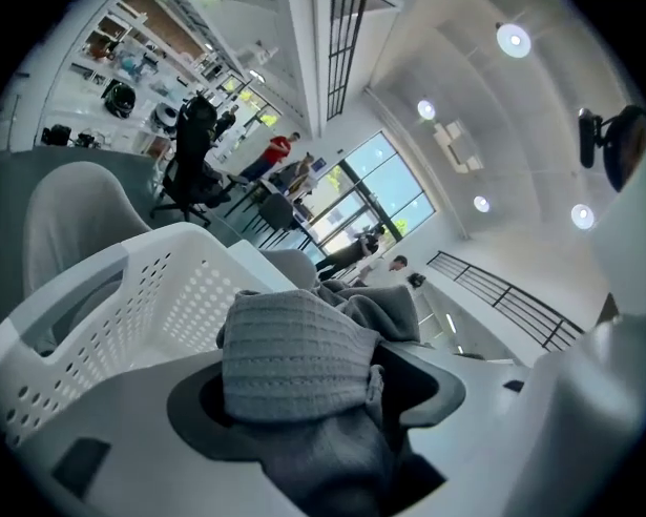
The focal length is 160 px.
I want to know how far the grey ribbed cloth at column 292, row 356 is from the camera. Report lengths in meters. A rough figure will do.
Around 0.06 meters.

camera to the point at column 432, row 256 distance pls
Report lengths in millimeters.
Around 4871 millimeters.

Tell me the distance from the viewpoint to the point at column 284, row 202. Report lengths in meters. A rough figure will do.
Around 1.87 meters.

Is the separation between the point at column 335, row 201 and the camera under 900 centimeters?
Yes.

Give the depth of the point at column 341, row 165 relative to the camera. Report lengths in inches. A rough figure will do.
Around 175 inches.

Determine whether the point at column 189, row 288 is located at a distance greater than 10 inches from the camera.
No.

